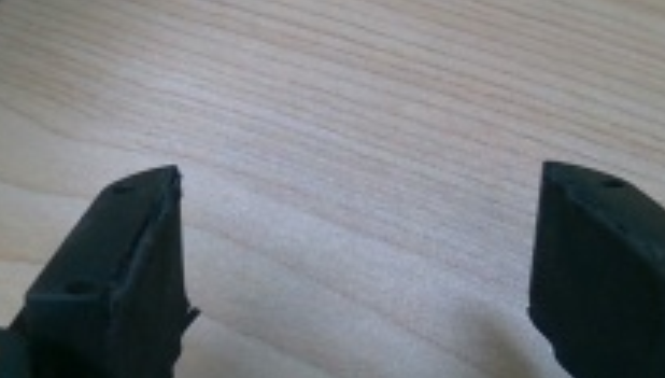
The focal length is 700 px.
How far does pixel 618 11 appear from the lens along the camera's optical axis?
154mm

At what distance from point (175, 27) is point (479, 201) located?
74mm

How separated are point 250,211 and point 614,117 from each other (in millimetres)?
73

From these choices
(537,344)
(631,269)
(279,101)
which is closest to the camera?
(631,269)

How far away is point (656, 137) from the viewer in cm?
13.7

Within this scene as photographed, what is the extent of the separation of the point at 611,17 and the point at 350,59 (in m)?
0.06

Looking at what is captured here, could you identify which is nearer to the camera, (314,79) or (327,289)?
(327,289)

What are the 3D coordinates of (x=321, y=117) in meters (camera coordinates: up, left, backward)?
(0.014, 0.002, -0.138)

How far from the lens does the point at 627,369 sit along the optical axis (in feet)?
0.25

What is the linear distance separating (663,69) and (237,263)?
0.10 meters

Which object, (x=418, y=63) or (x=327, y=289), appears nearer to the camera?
(x=327, y=289)

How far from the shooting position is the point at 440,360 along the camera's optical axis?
11.6 cm

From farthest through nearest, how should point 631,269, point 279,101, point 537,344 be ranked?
1. point 279,101
2. point 537,344
3. point 631,269

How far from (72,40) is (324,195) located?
66mm

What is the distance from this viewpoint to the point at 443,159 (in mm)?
134

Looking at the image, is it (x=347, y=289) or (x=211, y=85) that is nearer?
(x=347, y=289)

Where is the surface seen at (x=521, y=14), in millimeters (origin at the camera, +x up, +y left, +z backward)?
(38, -41, -153)

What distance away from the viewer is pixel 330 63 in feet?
0.48

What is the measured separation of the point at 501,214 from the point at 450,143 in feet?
0.06

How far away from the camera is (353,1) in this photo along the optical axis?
0.15 meters

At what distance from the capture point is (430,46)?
14.8cm

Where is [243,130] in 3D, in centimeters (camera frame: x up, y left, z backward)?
(1.1, 1.7, -13.7)

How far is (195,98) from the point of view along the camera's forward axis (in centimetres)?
14.0
